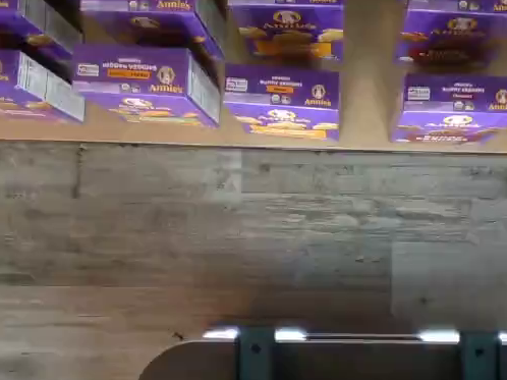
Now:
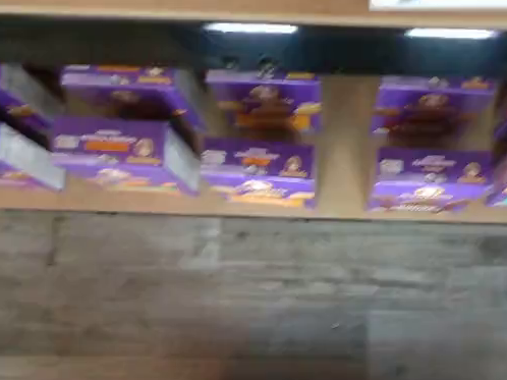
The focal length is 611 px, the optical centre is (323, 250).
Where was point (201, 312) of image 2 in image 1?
[225, 244]
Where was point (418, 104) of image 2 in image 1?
[447, 28]
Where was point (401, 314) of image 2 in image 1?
[424, 246]
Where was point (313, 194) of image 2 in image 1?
[336, 124]
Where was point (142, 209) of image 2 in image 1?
[164, 141]
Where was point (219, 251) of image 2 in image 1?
[241, 183]
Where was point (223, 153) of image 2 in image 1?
[245, 81]
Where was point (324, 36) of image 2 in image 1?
out of view
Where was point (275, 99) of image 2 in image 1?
[297, 24]
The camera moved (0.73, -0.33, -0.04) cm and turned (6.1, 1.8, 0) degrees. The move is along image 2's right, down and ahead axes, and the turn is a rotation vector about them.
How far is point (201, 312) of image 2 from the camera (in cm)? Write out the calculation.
Match in image 1: (225, 244)
Lens distortion: small
Without the rotation = (225, 244) rotated by (-6.1, -1.8, 0) degrees = (205, 309)
Shift in x = 205 − 201 = 4 px, too small to triangulate
Depth ≈ 100.2 cm
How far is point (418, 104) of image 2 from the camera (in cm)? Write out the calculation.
Match in image 1: (447, 28)
Lens distortion: small
Without the rotation = (447, 28) rotated by (-6.1, -1.8, 0) degrees = (424, 100)
Shift in x = 424 − 418 = 6 px, too small to triangulate
Depth ≈ 80.0 cm
